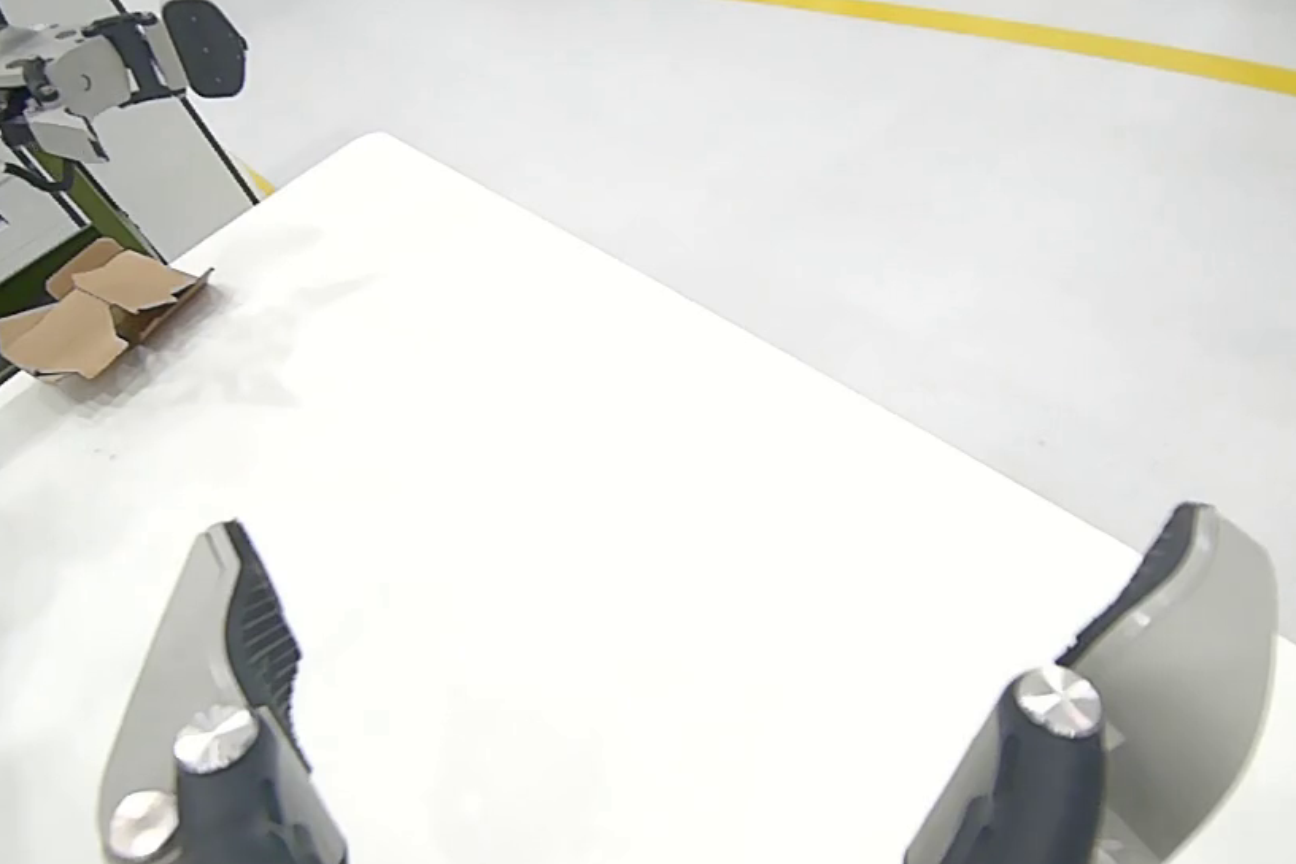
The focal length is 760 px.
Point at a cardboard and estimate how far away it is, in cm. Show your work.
Location: (111, 294)
Endpoints: (26, 369), (153, 259)
Span in the image = sqrt((153 - 26)^2 + (369 - 259)^2) = 168 px
Physical span ≈ 12.5 cm
Distance from the camera = focal length * physical span / span in the image = 760 * 12.5 / 168 = 56.5 cm
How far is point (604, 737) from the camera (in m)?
0.312
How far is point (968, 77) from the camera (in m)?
1.676
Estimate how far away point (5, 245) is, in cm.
117.2
